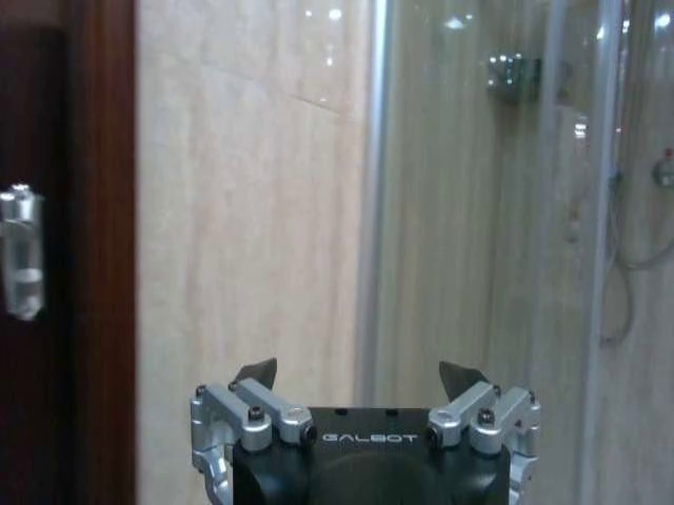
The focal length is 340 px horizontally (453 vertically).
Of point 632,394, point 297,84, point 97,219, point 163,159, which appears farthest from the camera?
point 632,394

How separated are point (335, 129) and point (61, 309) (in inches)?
21.13

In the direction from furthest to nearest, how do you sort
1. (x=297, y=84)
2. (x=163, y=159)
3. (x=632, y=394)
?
(x=632, y=394), (x=297, y=84), (x=163, y=159)

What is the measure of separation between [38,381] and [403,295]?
64.6 centimetres

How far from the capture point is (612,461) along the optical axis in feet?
3.795

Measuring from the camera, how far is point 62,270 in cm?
49.7

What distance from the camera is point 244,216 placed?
60.4 centimetres

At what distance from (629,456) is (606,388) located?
165mm

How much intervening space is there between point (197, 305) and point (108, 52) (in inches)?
11.51

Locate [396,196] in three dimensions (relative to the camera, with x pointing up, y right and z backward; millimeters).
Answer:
(105, 127, -779)

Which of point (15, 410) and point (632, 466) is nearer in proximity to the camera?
point (15, 410)

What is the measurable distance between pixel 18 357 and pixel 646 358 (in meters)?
1.568

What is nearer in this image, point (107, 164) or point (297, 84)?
point (107, 164)

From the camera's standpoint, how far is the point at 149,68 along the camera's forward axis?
19.18 inches

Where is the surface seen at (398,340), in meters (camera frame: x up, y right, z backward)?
(-0.141, 0.131, -0.775)

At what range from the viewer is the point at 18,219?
0.464m

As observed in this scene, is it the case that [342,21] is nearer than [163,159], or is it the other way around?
[163,159]

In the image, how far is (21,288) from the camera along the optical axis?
1.544ft

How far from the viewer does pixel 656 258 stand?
106.6 centimetres

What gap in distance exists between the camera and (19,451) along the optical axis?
1.609ft

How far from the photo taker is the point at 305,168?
691 mm

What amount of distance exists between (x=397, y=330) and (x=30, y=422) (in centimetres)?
64.8

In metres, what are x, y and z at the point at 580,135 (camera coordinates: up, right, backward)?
(0.145, 0.379, -0.535)
